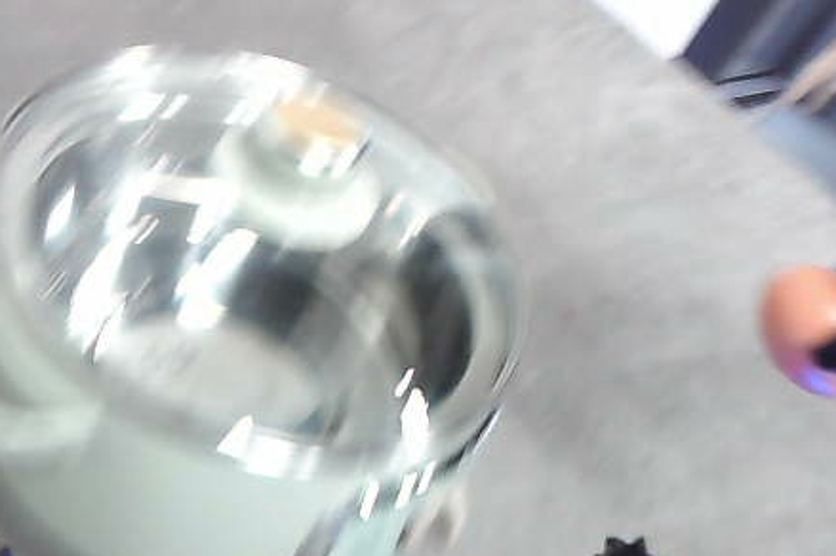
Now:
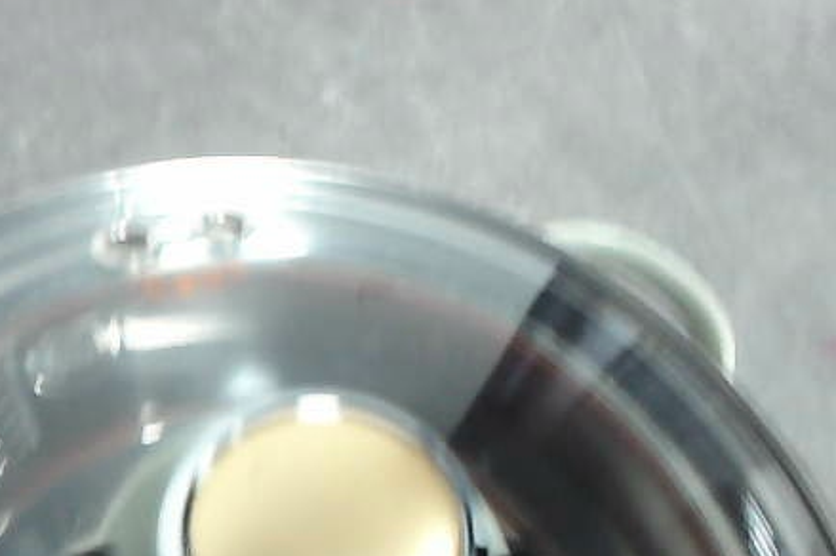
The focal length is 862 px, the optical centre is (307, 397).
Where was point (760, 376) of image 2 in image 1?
[523, 316]
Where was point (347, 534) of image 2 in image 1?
[320, 137]
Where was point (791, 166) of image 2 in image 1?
[559, 219]
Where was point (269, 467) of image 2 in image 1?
[292, 113]
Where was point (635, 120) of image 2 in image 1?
[469, 175]
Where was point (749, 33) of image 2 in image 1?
[546, 146]
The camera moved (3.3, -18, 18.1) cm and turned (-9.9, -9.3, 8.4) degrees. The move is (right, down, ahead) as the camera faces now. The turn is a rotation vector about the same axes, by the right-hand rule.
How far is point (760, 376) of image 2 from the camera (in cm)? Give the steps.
In image 1: (523, 316)
Lens distortion: small
Without the rotation = (523, 316) rotated by (9.9, 9.3, -8.4) degrees = (663, 108)
Parallax in y = 108 − 376 = -268 px
Pixels from centre = 108 − 397 = -289 px
Depth = (focal length × move down − pixels from centre × move ahead) ÷ parallax = (862 × (-18) − (-289) × 18.1) ÷ (-268) = (-15516 − (-5230.9)) ÷ (-268) = -10285.1 ÷ (-268) = 38.4 cm
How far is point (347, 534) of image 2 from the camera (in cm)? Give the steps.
In image 1: (320, 137)
Lens distortion: small
Without the rotation = (320, 137) rotated by (9.9, 9.3, -8.4) degrees = (414, -50)
Parallax in y = -50 − 534 = -584 px
Pixels from centre = -50 − 397 = -447 px
Depth = (focal length × move down − pixels from centre × move ahead) ÷ parallax = (862 × (-18) − (-447) × 18.1) ÷ (-584) = (-15516 − (-8090.7)) ÷ (-584) = -7425.3 ÷ (-584) = 12.7 cm
